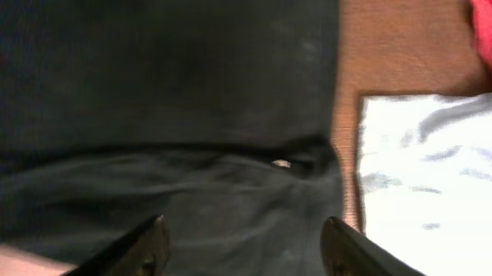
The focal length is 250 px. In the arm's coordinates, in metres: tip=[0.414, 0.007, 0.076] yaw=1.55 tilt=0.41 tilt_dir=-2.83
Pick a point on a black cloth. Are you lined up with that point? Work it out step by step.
Black cloth: at (166, 93)
Spot straight below the gripper: (260, 180)
Offset right in the picture: about -0.071 m
Offset up in the picture: about 0.064 m
Picture right, in the arm's axes = (cos(yaw), sin(yaw)) = (cos(1.55), sin(1.55)) = (0.021, 1.000)
Picture up, in the arm's axes = (-sin(yaw), cos(yaw)) = (-1.000, 0.021)
Move = offset right * picture right + offset up * picture up = -0.071 * (0.021, 1.000) + 0.064 * (-1.000, 0.021) = (-0.065, -0.070) m
Target = tip + move = (0.414, 0.007) + (-0.065, -0.070) = (0.349, -0.063) m
Distance to move = sqrt((-0.065)^2 + (-0.070)^2) = 0.096 m
Lined up (within 0.02 m)? 0.096 >= 0.02, so no
